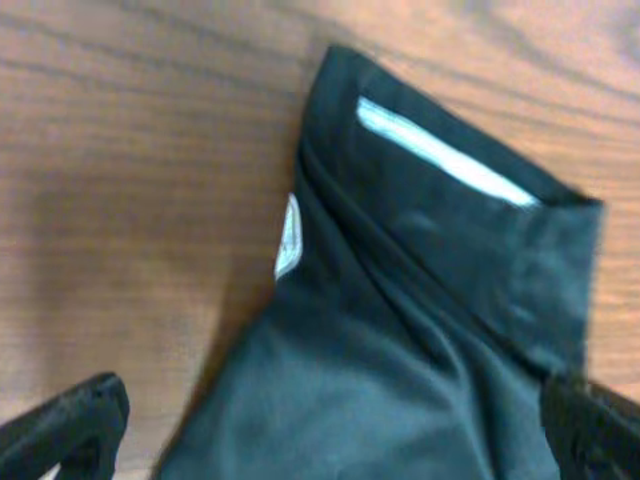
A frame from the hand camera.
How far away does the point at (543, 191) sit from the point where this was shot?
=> ~19.5 centimeters.
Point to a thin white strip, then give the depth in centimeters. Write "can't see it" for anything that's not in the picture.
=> (439, 154), 18.1 centimeters
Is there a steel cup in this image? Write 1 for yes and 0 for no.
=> 0
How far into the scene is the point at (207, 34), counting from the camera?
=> ~15.9 centimeters.
